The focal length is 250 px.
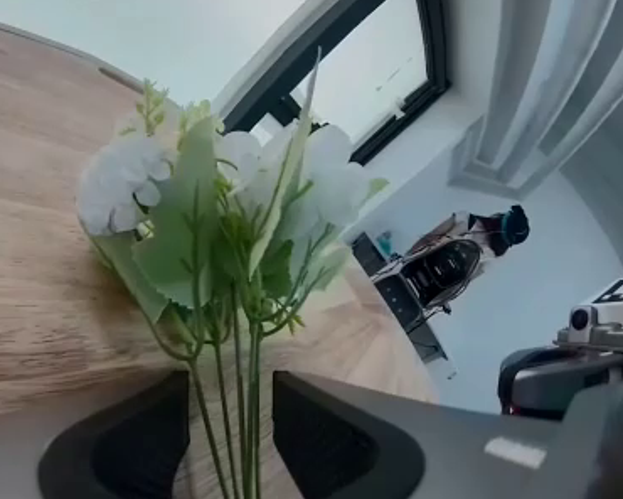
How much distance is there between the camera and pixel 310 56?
76.2 cm

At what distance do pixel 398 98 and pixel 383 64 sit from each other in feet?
1.070

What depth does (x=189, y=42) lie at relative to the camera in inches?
22.25

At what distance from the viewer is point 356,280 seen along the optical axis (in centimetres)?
61.3

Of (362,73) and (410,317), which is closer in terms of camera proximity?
(362,73)

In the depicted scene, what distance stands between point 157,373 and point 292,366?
4.30 inches

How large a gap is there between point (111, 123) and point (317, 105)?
107.1 cm

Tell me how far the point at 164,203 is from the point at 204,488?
0.130 metres

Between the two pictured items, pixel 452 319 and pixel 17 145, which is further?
pixel 452 319

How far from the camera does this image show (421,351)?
5.672 ft

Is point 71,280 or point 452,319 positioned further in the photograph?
point 452,319

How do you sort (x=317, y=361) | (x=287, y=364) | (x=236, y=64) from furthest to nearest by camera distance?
(x=236, y=64)
(x=317, y=361)
(x=287, y=364)

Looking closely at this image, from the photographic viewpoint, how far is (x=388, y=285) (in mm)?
1397

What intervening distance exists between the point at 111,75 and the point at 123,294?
1.203ft

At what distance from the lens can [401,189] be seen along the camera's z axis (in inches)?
64.76

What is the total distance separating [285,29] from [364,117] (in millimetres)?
723

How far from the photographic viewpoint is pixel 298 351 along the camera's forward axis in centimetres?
21.2

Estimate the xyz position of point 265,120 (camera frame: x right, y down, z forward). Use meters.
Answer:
(-0.161, -0.518, 0.951)

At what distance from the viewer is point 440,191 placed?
2233mm

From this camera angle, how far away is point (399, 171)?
1.594 m

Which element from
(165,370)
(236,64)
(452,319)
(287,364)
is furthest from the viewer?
(452,319)

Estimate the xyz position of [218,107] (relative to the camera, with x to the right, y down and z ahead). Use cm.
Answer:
(-30.9, -52.6, 81.0)

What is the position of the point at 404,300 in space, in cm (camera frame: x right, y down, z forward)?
(50.1, 26.6, 138.6)
